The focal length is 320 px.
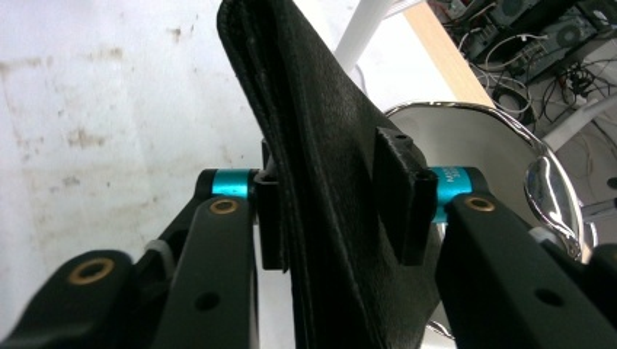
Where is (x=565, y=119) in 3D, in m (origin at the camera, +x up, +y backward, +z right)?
(0.238, -1.382, 1.133)

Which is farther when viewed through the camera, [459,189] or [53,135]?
[53,135]

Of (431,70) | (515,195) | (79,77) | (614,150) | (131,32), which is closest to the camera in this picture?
(515,195)

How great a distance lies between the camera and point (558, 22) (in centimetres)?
126.4

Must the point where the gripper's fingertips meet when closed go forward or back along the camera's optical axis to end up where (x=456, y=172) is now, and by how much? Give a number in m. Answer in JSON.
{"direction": "back", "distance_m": 0.024}

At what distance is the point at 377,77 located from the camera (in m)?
0.310

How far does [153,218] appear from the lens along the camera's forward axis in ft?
0.671

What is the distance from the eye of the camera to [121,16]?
25.6cm

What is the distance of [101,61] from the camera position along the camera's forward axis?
23.6 centimetres

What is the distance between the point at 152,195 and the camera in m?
0.210

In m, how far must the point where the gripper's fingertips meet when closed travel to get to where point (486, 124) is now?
0.126

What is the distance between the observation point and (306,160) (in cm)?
7.4

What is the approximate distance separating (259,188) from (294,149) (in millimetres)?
16

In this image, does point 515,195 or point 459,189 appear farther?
point 515,195

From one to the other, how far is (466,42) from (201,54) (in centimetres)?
148.7

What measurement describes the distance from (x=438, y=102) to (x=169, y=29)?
223 mm

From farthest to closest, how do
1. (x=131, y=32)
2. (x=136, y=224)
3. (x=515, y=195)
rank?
(x=131, y=32), (x=136, y=224), (x=515, y=195)

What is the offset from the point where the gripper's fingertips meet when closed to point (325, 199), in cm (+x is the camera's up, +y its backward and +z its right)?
(0.1, 4.0, -0.5)

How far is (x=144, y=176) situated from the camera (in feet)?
0.699

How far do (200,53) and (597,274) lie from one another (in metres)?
0.277

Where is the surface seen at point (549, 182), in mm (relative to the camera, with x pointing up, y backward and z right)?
(-4, -152, 117)

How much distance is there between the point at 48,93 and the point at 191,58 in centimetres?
10.1

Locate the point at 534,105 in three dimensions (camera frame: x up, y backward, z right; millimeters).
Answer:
(314, -1434, 1036)

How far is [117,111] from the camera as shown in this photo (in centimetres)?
22.5

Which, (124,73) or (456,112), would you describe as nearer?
(456,112)

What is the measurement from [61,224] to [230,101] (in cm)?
14.0

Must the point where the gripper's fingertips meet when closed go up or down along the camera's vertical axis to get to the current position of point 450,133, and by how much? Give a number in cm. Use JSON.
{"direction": "up", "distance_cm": 3.3}
